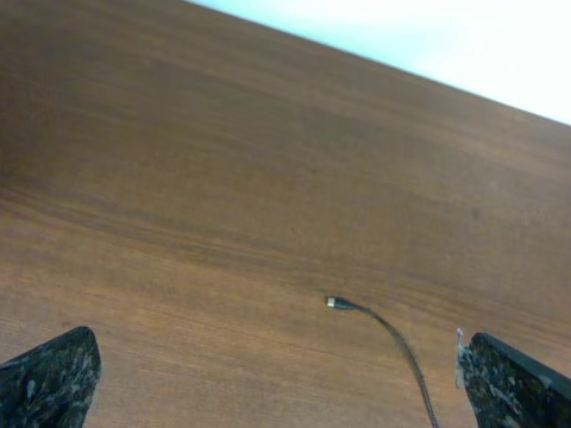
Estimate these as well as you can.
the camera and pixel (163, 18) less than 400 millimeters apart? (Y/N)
N
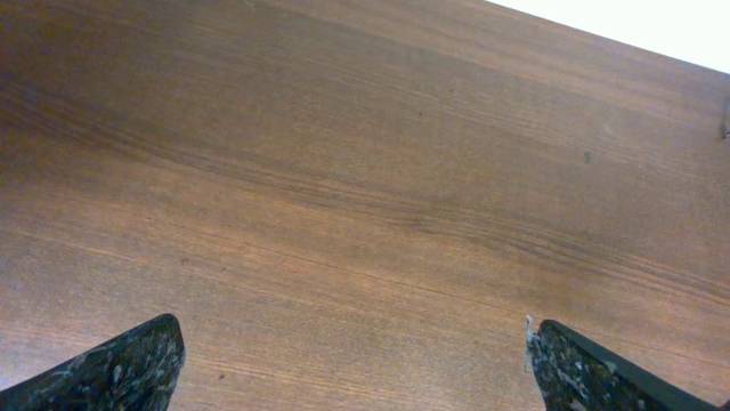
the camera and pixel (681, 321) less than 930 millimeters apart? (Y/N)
Y
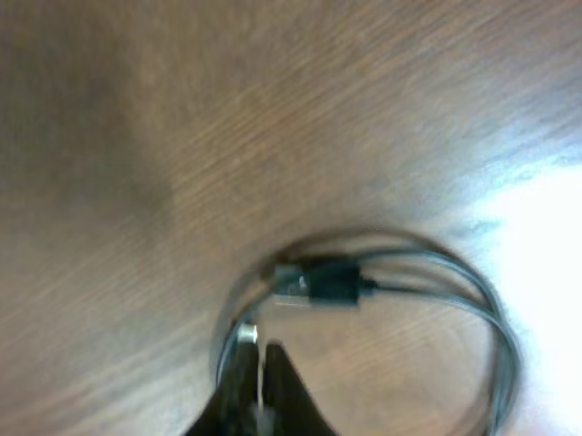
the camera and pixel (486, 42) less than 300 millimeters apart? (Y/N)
Y
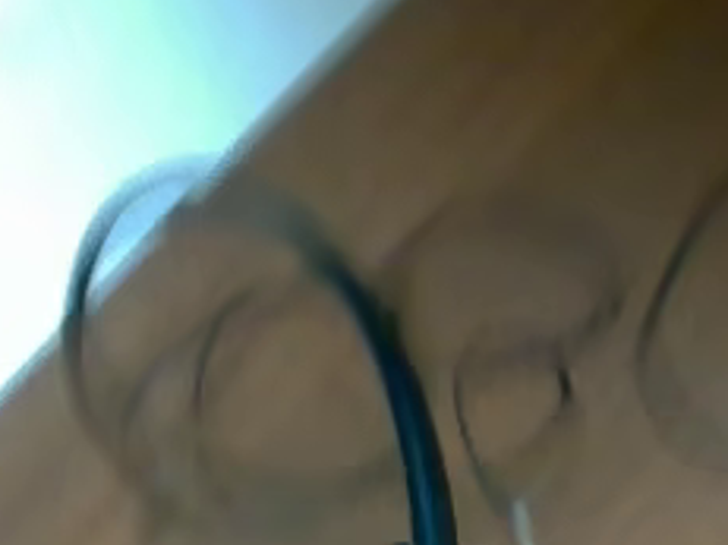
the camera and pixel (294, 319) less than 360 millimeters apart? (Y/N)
N
